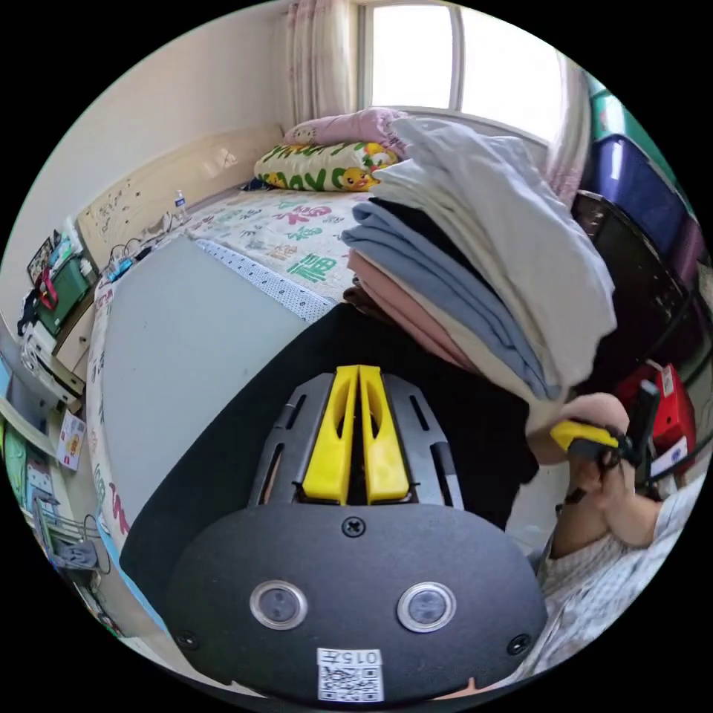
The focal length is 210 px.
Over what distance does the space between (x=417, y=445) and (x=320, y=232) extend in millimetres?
630

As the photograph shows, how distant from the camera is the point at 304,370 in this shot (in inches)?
9.76

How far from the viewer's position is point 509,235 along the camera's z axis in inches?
6.14

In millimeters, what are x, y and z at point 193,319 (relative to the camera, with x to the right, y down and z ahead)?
(-336, -87, 339)

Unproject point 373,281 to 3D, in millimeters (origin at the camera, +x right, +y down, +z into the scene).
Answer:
(22, -120, 292)

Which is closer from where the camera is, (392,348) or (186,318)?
(392,348)

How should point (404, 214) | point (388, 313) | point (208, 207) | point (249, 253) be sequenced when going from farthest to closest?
point (208, 207) → point (249, 253) → point (388, 313) → point (404, 214)

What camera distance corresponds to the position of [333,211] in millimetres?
652

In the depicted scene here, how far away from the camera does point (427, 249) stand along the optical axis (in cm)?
22.5

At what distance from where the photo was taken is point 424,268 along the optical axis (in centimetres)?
24.9

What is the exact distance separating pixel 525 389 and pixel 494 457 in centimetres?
9.7

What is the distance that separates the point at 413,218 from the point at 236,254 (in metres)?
0.510

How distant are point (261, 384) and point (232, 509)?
148 millimetres

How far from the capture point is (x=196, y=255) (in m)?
0.521

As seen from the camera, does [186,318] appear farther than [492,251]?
Yes

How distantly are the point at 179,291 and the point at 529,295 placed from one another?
27.83 inches

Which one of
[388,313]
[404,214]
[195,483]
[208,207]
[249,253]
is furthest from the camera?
[208,207]

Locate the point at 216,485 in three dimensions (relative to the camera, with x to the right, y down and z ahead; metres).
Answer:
(-0.153, 0.132, 0.170)

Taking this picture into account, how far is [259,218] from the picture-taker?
2.187 ft

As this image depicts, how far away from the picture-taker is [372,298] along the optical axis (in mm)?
307

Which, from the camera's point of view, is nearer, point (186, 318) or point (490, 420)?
point (490, 420)

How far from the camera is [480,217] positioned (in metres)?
0.161

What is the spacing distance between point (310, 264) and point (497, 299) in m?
0.383
